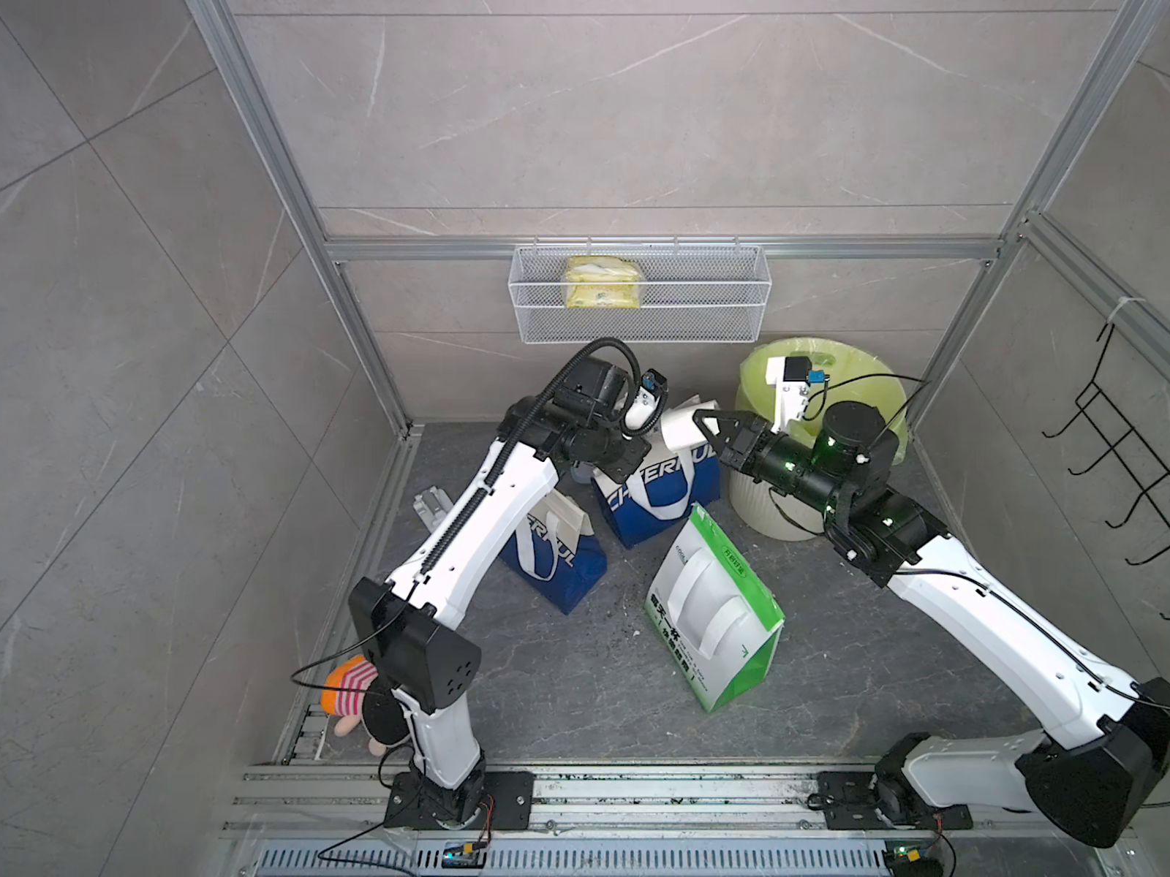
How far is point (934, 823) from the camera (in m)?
0.73
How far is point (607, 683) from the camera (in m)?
0.86
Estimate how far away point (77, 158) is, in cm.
53.8
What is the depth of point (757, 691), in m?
0.85
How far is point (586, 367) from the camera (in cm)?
58.5
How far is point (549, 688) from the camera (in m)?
0.85
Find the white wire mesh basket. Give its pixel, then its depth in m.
(684, 296), 0.906 m
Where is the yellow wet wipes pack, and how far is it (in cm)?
(591, 282), 88.8 cm
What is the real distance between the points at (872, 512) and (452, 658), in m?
0.42
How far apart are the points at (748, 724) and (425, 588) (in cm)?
58.9
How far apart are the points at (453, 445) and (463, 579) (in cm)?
77.0
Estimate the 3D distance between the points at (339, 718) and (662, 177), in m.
0.97
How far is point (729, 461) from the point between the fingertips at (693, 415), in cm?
10.1
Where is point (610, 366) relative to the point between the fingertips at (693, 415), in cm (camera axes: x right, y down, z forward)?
-10.1, -4.9, -6.0
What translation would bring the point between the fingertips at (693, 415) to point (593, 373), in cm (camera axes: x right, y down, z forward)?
-11.9, -3.9, -7.7
